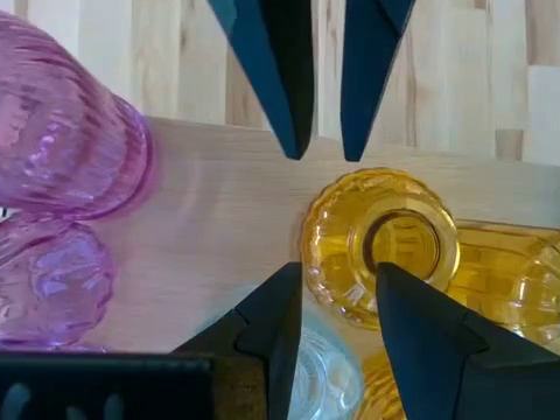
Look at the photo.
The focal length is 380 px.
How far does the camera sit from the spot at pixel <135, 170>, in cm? 17.9 centimetres
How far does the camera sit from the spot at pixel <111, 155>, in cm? 15.2 centimetres
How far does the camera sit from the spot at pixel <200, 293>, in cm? 20.5 centimetres
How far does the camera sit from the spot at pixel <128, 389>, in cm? 3.6 centimetres
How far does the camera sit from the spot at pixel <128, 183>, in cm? 17.9 centimetres
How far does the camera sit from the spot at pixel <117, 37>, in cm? 36.2 centimetres
